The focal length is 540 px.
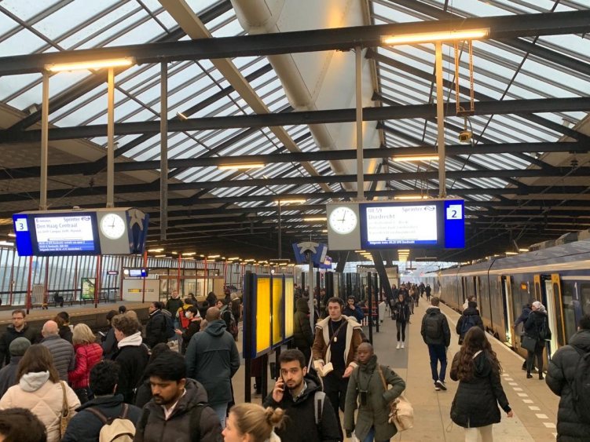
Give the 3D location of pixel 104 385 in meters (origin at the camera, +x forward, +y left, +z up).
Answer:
(3.71, 1.32, -1.14)

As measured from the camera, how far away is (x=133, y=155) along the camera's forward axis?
713 inches

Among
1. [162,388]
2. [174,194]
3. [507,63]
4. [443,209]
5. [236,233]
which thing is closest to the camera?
[162,388]

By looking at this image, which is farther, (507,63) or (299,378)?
(507,63)

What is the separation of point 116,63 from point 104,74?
3557 mm

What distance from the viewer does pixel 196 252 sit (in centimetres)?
5362

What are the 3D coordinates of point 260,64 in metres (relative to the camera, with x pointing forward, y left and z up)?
(14.17, 0.91, 4.11)

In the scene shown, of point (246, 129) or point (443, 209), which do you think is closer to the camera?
point (443, 209)

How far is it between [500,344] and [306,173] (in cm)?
1469

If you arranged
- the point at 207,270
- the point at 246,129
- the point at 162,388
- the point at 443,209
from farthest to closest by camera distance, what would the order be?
the point at 207,270 → the point at 246,129 → the point at 443,209 → the point at 162,388

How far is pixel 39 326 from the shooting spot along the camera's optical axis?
21448 mm

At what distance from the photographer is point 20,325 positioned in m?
8.05

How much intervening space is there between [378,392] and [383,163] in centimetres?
2574

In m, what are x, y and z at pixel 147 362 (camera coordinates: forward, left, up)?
(6.63, 1.82, -1.74)

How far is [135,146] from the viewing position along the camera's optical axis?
17.1 meters

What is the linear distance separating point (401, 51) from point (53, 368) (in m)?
13.1

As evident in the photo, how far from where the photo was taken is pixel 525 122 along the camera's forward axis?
1641 cm

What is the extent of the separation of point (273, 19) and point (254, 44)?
20.0 inches

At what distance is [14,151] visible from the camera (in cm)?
1632

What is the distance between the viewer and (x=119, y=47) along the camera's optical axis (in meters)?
8.89

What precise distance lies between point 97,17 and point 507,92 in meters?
10.6

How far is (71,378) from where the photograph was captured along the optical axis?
6498mm

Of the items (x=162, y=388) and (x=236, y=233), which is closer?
(x=162, y=388)
